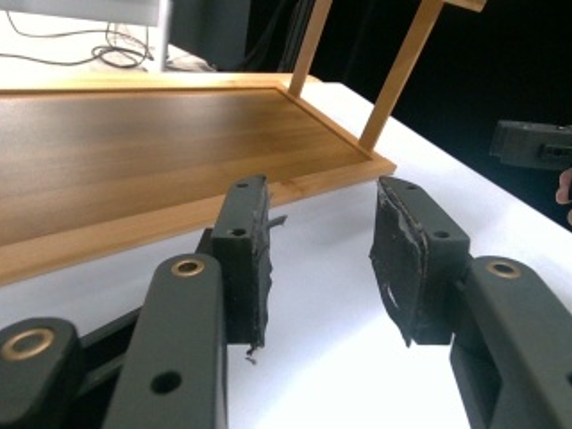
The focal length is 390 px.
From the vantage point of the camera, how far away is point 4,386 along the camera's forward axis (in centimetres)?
5.2

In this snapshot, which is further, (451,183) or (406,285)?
(451,183)

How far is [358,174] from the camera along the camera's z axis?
0.405 m

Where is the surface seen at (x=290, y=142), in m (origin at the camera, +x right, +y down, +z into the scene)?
(0.005, -0.079, 0.427)

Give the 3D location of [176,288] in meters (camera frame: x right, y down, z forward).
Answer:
(-0.020, 0.013, 0.071)

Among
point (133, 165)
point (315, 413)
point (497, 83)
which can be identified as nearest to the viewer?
point (315, 413)

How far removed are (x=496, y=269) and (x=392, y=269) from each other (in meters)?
0.029

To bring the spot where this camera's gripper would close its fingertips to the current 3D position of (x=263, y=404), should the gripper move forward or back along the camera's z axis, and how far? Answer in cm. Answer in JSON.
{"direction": "forward", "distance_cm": 8.8}

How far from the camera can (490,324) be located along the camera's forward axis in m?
0.062

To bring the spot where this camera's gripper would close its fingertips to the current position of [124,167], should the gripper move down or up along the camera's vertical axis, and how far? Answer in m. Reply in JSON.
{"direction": "up", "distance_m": 0.039}

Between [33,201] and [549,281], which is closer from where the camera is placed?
[33,201]

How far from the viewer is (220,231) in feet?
0.275

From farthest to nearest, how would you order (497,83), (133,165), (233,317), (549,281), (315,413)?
(497,83) → (549,281) → (133,165) → (315,413) → (233,317)

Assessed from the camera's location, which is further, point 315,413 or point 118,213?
point 118,213

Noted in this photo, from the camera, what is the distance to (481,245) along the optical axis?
0.387m

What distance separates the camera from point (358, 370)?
0.757 feet

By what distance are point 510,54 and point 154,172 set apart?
2.510ft

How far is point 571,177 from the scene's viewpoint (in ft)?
0.968

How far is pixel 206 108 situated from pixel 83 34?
2207 millimetres

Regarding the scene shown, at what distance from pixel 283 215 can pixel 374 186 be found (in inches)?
5.31

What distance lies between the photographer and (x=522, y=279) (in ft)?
0.225

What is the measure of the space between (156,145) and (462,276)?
1.028 feet

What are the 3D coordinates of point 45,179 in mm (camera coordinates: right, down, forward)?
(-167, -24, 273)

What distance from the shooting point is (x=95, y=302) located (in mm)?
217

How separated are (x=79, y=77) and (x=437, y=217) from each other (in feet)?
1.360

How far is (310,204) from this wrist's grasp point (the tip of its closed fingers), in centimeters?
24.2

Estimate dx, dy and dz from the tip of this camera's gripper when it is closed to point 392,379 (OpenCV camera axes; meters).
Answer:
(0.051, 0.099, 0.122)
